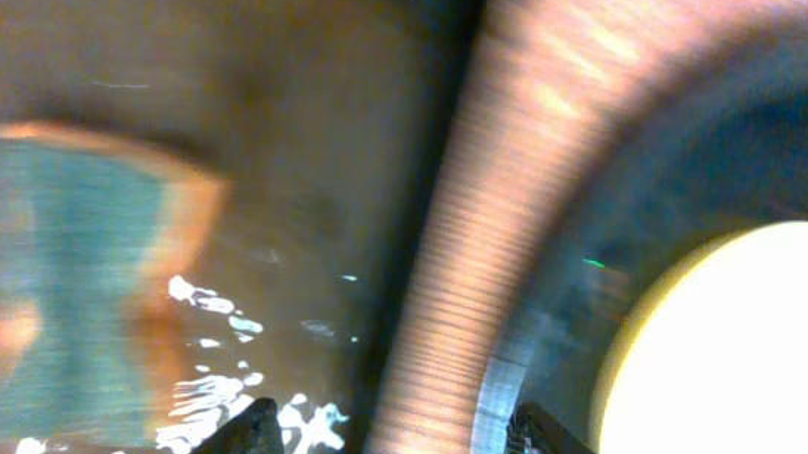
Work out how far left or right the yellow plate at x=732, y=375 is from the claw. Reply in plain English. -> The sideways correction needed to align the end effector with the yellow plate at x=732, y=375 is 18.0 cm to the right.
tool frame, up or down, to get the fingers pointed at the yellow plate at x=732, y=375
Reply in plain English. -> For pointing at the yellow plate at x=732, y=375, the required vertical shift in the gripper's own frame is down.
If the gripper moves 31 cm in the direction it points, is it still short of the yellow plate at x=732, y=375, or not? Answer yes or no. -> No.
